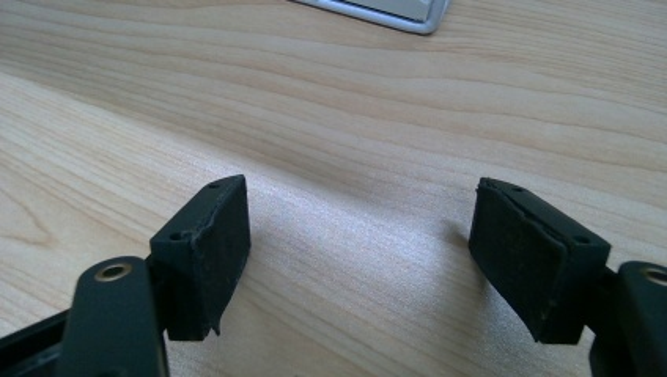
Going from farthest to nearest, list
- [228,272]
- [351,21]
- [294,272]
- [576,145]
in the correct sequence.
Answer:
[351,21] > [576,145] > [294,272] > [228,272]

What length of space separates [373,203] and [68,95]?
127 mm

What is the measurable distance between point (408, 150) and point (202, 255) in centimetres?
8.3

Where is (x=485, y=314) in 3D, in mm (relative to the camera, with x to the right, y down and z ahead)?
(43, 36, 96)

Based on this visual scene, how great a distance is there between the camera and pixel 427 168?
11.9cm

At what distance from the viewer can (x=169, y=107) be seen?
0.131 m

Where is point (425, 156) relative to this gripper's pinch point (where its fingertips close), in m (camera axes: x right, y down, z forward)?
(0.024, -0.018, 0.009)

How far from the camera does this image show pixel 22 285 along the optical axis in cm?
9.9

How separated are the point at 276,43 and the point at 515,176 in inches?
4.33

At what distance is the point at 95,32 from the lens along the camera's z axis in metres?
0.151

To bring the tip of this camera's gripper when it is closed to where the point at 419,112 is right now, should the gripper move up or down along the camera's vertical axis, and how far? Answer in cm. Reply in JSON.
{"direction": "up", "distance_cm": 3.6}

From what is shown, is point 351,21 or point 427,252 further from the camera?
point 351,21

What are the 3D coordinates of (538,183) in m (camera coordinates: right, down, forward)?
(0.071, -0.002, 0.117)

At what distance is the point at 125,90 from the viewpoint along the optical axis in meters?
0.135

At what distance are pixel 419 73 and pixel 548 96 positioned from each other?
52 mm

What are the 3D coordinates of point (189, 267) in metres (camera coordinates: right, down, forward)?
(-0.025, 0.014, 0.059)

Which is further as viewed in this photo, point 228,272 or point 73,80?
point 73,80

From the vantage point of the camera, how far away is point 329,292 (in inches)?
3.88

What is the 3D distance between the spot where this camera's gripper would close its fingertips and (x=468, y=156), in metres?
0.044

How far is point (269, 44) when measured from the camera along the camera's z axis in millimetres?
148

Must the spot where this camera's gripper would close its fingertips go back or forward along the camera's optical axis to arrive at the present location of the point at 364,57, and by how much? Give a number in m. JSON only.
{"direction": "forward", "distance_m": 0.032}

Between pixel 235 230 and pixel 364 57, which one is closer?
pixel 235 230

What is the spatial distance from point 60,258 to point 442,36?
16.6cm

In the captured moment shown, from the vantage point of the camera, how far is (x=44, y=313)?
3.76 inches

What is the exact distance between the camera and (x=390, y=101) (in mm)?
133

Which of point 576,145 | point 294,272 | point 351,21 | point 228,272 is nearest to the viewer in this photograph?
point 228,272

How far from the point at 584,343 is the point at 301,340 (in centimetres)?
7.2
